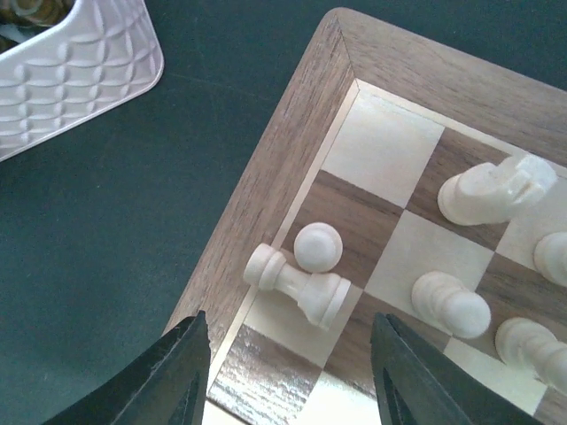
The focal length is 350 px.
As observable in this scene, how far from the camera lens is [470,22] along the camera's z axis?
0.136 meters

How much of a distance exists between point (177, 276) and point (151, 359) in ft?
0.280

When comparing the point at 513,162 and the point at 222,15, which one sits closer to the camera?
the point at 513,162

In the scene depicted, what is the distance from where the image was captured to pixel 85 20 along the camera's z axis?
0.110 m

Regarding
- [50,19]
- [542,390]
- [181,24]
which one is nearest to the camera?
[542,390]

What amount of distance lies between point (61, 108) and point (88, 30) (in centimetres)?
4.6

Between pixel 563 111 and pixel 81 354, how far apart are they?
20.8 centimetres

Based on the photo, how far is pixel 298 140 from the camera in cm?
11.9

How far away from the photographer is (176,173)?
152mm

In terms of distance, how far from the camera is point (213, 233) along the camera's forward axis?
123 mm

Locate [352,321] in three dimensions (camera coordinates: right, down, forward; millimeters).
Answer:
(24, 35, 113)

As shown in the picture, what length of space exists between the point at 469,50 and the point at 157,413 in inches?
6.20

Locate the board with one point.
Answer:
[266,199]

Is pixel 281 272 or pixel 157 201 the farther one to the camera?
pixel 157 201

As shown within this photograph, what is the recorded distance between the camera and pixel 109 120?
0.159m

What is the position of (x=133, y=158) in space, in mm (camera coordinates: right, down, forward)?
(-66, -25, 156)

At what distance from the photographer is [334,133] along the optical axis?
118 millimetres

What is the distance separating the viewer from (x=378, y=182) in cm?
11.4
